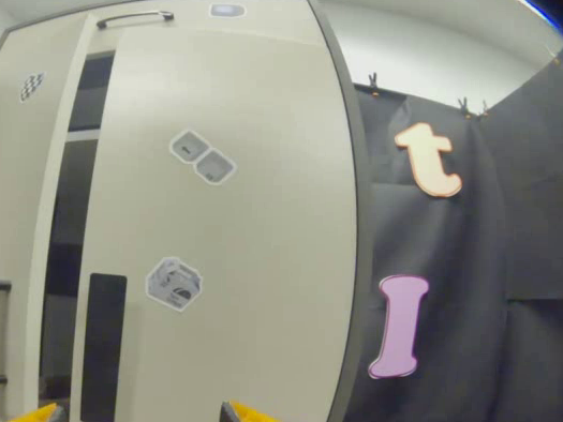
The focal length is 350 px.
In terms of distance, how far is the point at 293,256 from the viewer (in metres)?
0.27

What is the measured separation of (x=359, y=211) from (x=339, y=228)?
0.088ft

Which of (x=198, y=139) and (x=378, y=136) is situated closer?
(x=198, y=139)

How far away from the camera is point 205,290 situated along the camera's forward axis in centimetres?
23.9

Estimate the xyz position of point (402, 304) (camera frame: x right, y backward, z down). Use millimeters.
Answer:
(323, -804, 236)

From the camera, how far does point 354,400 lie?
747 mm

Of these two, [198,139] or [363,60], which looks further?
[363,60]

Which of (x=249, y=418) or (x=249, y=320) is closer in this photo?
(x=249, y=418)

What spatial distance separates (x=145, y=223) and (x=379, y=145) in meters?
0.80

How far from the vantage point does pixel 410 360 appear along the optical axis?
30.44 inches

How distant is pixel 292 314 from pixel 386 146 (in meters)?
0.77

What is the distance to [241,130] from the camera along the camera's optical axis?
28.4cm

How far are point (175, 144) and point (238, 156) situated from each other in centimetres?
5.2

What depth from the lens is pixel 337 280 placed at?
0.27 m

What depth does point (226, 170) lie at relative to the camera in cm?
26.8

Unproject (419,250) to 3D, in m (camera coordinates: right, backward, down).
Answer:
(0.367, -0.836, 0.089)

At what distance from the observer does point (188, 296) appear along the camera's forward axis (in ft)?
0.77

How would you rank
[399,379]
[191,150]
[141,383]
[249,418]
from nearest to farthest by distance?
[249,418] < [141,383] < [191,150] < [399,379]

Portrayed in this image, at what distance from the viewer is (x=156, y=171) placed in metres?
0.25

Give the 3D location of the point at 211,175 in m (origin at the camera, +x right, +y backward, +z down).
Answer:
(-0.053, -0.264, -0.032)

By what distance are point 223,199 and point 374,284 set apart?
2.141ft

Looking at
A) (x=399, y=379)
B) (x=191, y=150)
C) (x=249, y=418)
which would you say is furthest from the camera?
(x=399, y=379)

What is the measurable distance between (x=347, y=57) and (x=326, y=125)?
87.9 cm
